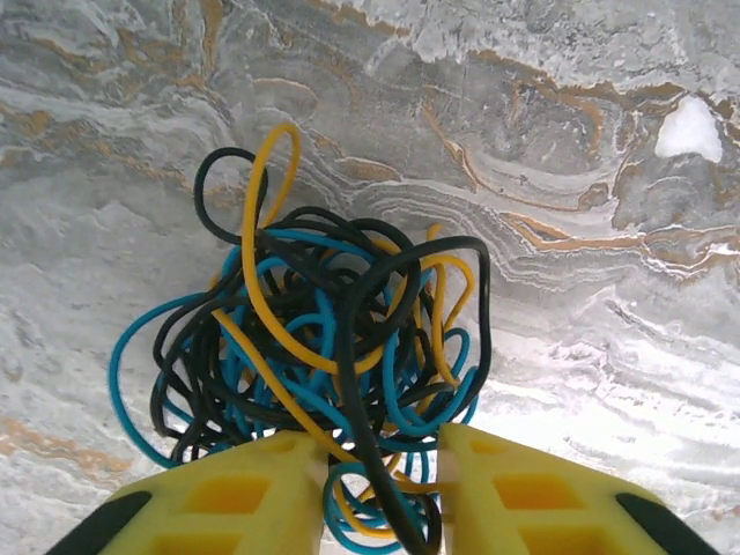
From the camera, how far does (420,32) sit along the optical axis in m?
0.115

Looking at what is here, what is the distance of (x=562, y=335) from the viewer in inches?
5.28

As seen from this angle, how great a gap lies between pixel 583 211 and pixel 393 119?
2.35 inches

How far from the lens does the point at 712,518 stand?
0.497 ft

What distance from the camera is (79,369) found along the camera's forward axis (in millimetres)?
118

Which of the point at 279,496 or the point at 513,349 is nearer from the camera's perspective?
the point at 279,496

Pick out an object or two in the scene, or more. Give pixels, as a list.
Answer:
- cables (324, 360)

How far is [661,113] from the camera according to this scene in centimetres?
12.7

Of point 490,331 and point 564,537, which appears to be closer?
point 564,537

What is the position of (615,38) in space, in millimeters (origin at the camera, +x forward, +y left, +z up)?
(122, -65, 65)

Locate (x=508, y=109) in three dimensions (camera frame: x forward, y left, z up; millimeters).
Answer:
(121, -36, 45)

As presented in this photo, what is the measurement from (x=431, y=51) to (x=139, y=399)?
120 millimetres

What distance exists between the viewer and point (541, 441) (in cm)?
13.8

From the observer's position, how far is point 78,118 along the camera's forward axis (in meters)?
0.109

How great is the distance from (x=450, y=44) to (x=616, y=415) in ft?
0.394

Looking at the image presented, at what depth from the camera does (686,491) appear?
0.487 ft

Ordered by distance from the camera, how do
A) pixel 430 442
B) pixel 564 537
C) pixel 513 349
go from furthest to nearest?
pixel 513 349, pixel 430 442, pixel 564 537
